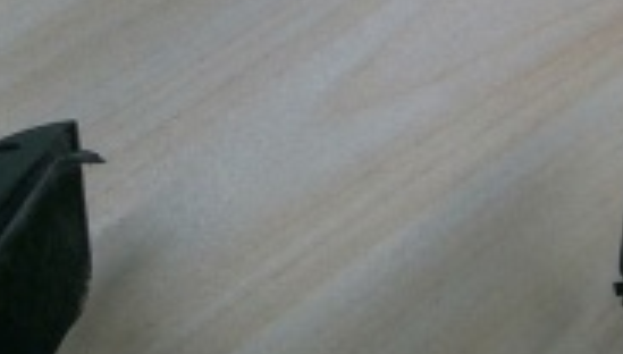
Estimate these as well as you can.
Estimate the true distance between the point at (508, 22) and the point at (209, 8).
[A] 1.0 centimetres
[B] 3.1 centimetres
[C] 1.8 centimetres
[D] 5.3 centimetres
D
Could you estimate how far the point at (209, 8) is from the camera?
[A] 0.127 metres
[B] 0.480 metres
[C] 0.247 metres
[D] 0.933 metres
A
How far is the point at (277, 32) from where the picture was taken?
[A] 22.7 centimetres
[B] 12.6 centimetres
B
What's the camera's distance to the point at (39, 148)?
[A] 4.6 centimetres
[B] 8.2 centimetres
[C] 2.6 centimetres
B
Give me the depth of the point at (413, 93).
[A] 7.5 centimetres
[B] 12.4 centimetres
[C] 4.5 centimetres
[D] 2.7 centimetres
B
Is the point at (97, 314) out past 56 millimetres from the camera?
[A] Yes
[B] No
A
